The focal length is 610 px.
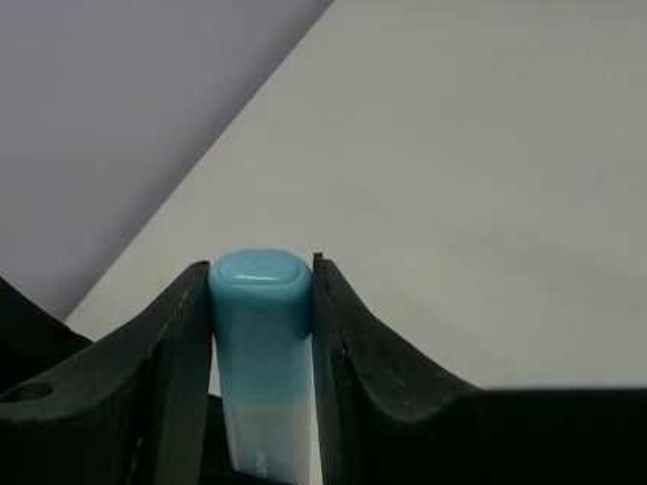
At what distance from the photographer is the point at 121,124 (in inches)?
24.46

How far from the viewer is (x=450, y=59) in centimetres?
50.3

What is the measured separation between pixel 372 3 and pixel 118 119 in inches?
11.43

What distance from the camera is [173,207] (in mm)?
626

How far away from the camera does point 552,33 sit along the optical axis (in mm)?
454

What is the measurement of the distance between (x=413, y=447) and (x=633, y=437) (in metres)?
0.016

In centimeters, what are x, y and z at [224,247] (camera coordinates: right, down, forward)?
(-8.8, 0.4, 53.8)

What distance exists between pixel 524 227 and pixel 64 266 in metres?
0.484

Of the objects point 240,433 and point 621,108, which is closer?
point 240,433

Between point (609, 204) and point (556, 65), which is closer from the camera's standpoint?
point (609, 204)

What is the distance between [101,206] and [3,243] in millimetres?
104

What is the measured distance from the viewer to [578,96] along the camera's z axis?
41.0cm

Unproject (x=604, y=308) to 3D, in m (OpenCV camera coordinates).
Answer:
(0.146, 0.034, 0.330)

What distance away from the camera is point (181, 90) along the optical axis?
0.644 m

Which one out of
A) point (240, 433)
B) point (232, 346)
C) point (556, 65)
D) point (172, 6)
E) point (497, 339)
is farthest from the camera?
point (172, 6)

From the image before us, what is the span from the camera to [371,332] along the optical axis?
10.0 cm

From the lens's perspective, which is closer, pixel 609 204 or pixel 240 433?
pixel 240 433

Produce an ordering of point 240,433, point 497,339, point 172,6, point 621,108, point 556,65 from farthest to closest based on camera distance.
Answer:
point 172,6, point 556,65, point 621,108, point 497,339, point 240,433

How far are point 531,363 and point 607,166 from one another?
0.130 meters

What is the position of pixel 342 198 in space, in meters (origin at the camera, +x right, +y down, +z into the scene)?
(0.014, -0.036, 0.488)

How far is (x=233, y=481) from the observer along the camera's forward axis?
18.1 cm

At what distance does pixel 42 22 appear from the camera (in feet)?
1.764

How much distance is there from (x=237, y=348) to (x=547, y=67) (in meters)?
0.376
